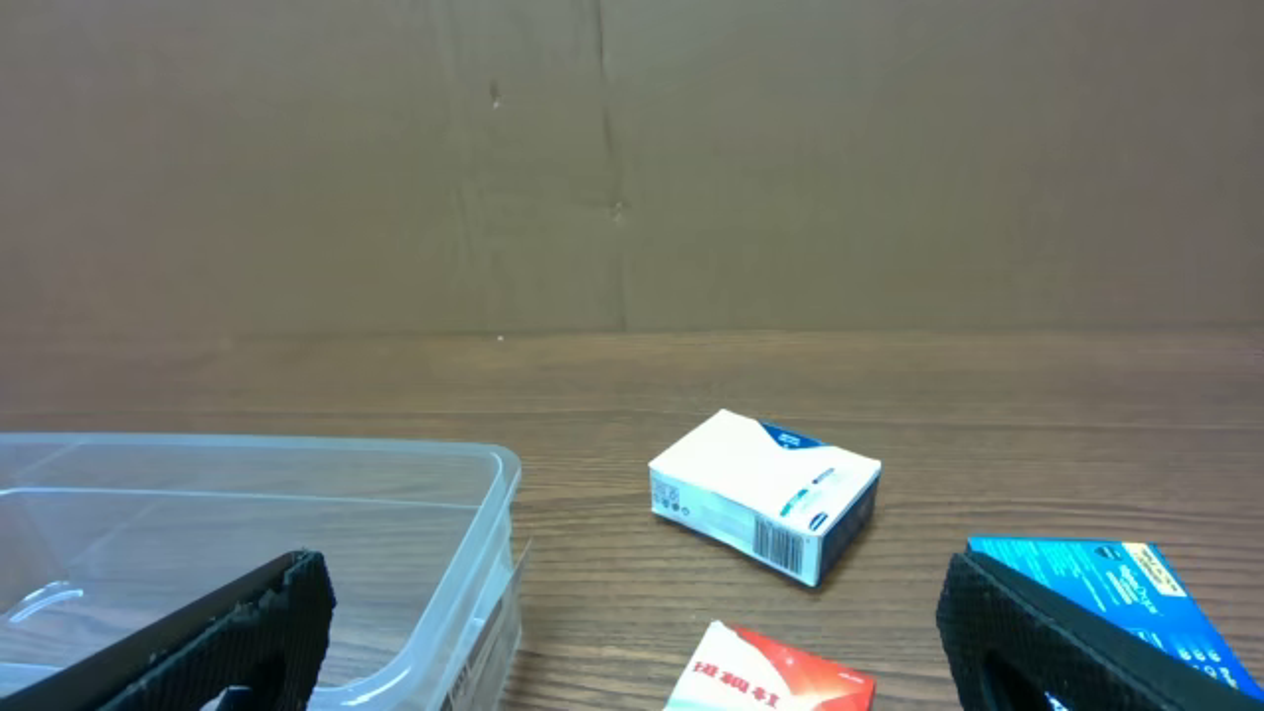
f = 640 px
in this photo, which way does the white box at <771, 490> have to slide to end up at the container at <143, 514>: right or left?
Left
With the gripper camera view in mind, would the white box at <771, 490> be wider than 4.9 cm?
Yes
